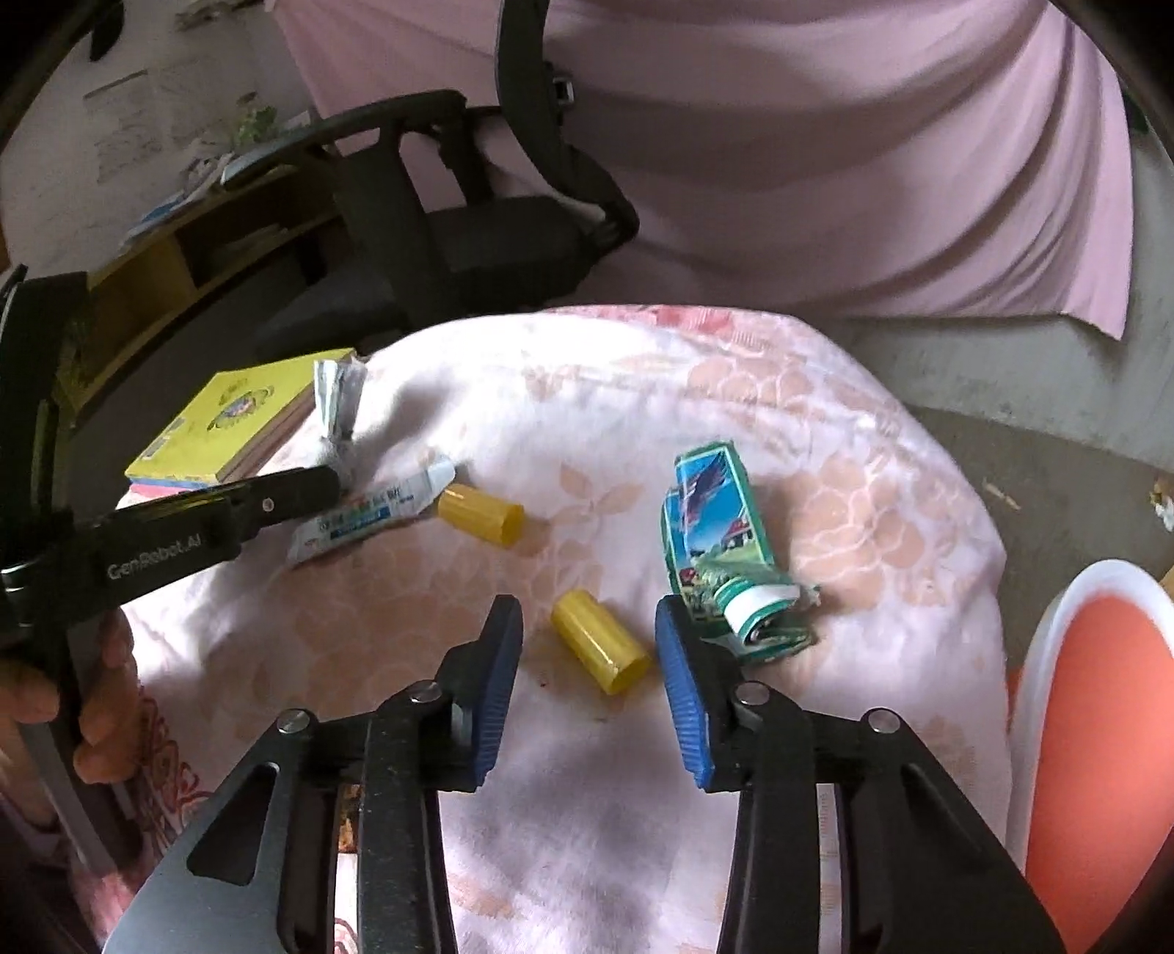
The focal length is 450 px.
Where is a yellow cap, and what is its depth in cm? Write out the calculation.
Pixel: (600, 643)
Edge pixels: (578, 660), (618, 620)
Apparent size = √((618 - 578)² + (660 - 620)²) = 57 px
Actual size ≈ 1.5 cm
Depth = focal length · actual size / apparent size = 450 · 1.5 / 57 = 11.8 cm
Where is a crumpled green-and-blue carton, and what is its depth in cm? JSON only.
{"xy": [715, 535], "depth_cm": 12.8}
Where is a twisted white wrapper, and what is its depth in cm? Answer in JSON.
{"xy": [338, 404], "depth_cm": 18.4}
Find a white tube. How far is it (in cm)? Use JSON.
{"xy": [374, 514], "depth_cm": 16.5}
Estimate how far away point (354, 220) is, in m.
0.318
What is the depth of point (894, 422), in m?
0.158
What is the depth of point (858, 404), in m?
0.161
